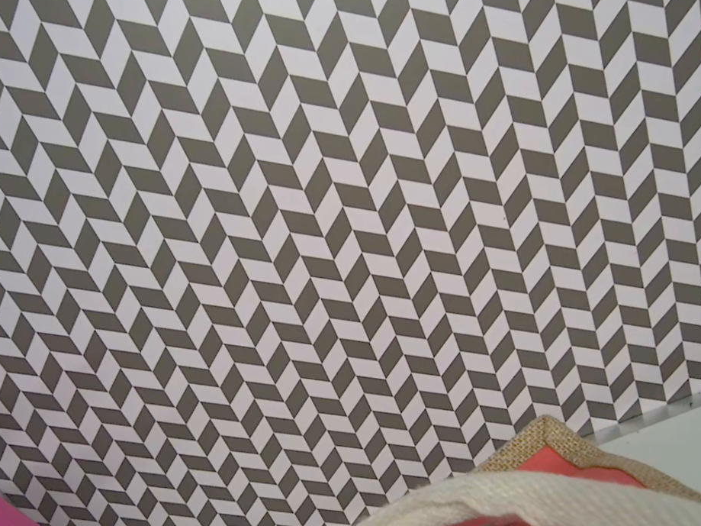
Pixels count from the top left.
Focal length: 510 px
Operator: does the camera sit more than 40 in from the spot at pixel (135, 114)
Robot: no
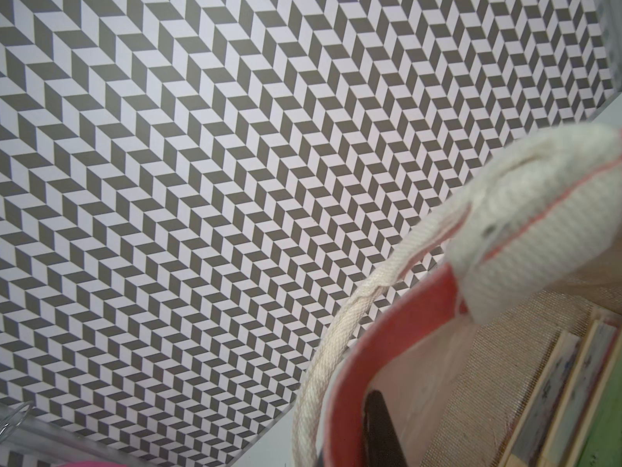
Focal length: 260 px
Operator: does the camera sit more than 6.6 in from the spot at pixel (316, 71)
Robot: yes
